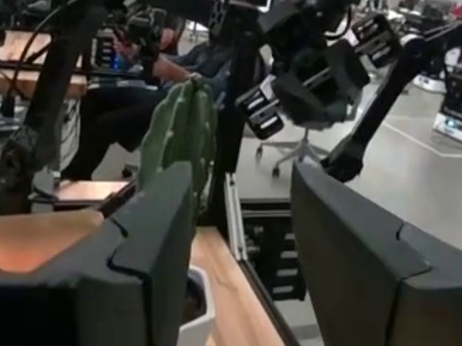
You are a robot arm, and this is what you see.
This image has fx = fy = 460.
Side offset from my fingertips to the white pot at <196, 329>, in cm? left by 2.1 cm
In the wrist camera's image, what's the vertical gap between the white pot at <196, 329> and the gripper's pointing direction, in cm? down by 28.6 cm
How far does the arm still need to advance before the fingertips are even with the white pot at <196, 329>, in cm? about 23.2 cm
Say whether the arm needs to shift left or right to align with the green cactus at <180, 138>. left
